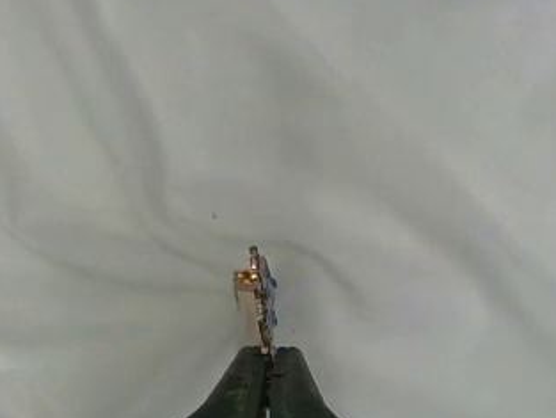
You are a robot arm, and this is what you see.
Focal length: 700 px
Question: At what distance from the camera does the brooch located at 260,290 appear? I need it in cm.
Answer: 14.4 centimetres

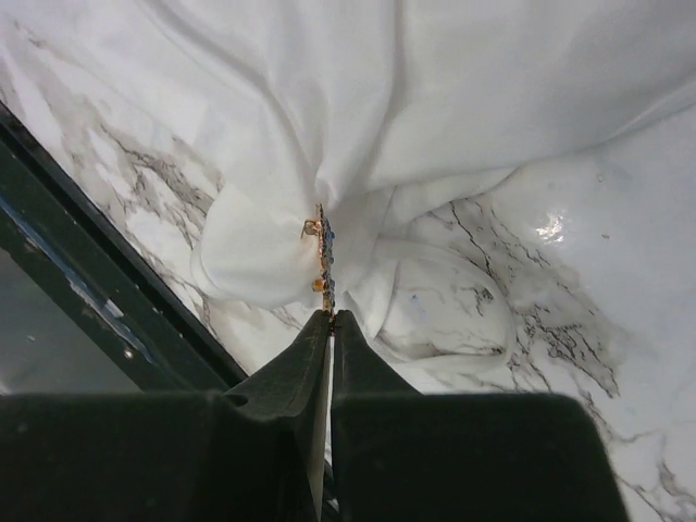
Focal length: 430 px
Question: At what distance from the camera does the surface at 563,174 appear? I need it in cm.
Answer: 13.7 centimetres

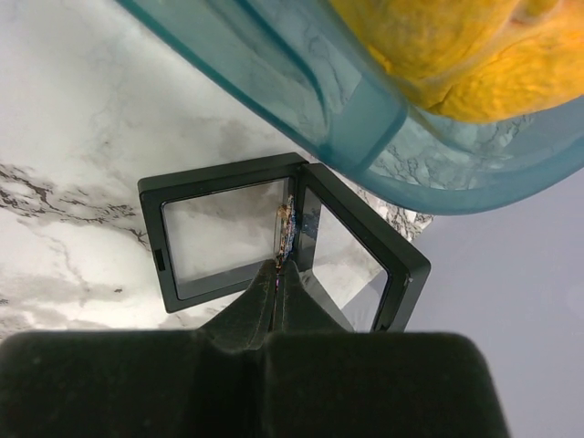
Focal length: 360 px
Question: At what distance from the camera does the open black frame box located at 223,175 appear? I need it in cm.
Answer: 14.1 centimetres

